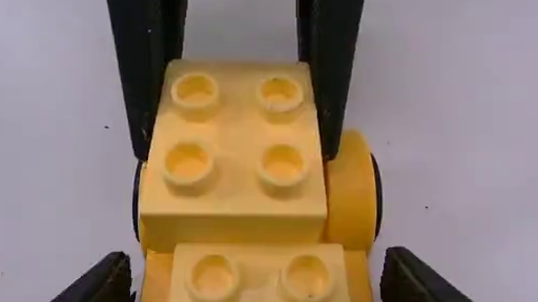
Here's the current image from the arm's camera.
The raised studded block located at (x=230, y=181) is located 32 mm from the end effector's fingertips.
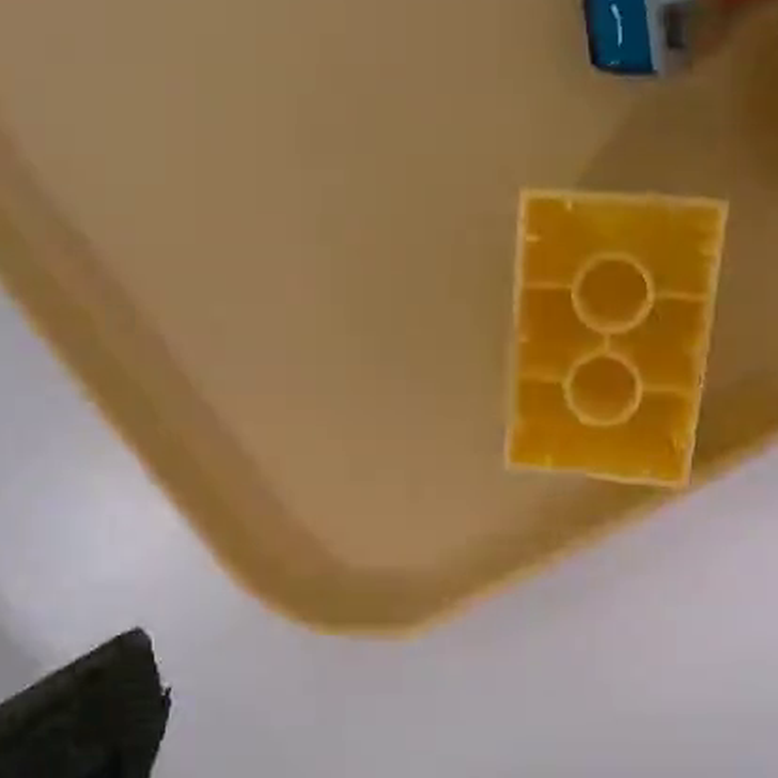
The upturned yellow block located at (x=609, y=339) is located 59 mm from the end effector's fingertips.
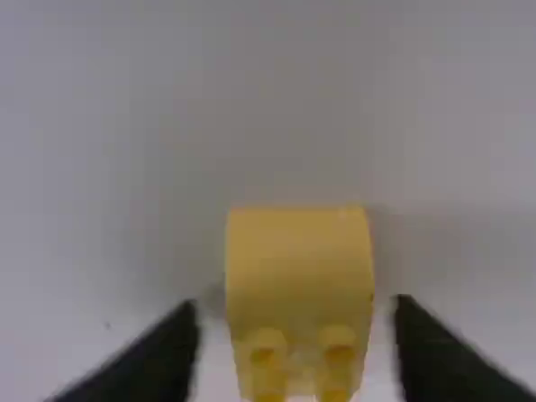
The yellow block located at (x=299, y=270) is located 27 mm from the end effector's fingertips.
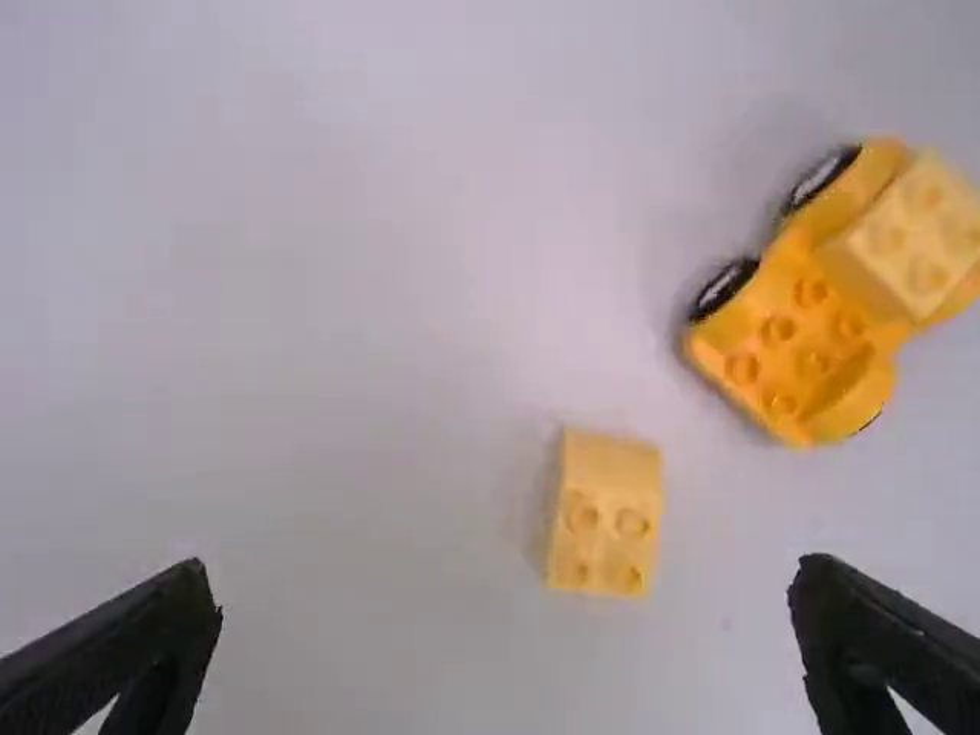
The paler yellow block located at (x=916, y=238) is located 154 mm from the end effector's fingertips.
